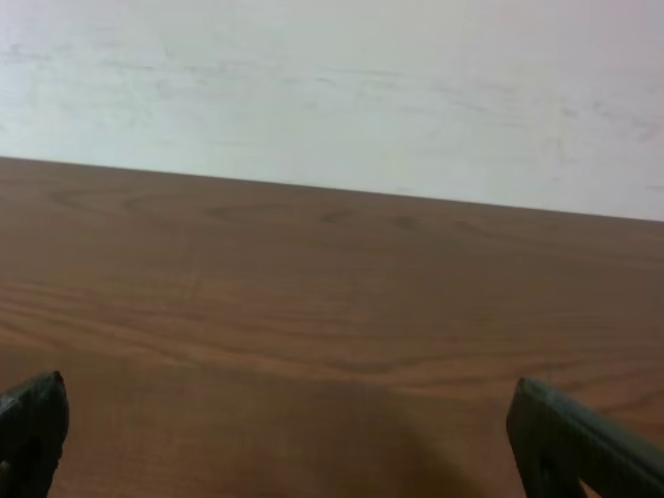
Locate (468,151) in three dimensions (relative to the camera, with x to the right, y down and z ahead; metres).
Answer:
(0.163, -0.118, 0.562)

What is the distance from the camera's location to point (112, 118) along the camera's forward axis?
0.549 metres

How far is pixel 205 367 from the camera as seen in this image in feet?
1.043

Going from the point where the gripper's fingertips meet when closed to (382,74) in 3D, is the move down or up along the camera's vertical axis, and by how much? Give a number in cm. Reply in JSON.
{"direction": "up", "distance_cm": 23.3}

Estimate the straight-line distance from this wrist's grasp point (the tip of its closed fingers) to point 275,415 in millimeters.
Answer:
212

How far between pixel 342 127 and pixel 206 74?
174 millimetres

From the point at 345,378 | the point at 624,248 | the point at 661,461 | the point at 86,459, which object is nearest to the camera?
the point at 661,461

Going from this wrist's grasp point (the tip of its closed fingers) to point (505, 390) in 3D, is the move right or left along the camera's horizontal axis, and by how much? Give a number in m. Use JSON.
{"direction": "right", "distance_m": 0.135}

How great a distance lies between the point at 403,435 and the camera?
0.965 ft

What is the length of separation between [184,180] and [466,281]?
373 mm

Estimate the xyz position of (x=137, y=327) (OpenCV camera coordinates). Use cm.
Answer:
(-15.4, 6.2, 34.2)

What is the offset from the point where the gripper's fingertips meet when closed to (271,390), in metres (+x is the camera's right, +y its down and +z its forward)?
(-0.033, 0.064, 0.214)

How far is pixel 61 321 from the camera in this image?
335 mm

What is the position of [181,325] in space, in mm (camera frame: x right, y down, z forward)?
(-121, 62, 351)

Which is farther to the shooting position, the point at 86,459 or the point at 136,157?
the point at 136,157

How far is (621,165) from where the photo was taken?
0.573 meters

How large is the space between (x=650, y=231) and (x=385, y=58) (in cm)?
40.6

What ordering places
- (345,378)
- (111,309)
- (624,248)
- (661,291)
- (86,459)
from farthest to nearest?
(624,248) > (661,291) > (111,309) > (345,378) > (86,459)

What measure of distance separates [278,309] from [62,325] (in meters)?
0.173

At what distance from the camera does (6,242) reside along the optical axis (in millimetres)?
413

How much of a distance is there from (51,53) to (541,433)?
24.96 inches

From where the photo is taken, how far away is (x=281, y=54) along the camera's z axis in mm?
507

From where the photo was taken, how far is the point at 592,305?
1.481 ft

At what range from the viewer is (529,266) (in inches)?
19.75

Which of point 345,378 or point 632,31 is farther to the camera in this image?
point 632,31

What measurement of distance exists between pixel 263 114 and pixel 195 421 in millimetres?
380

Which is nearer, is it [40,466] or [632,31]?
[40,466]
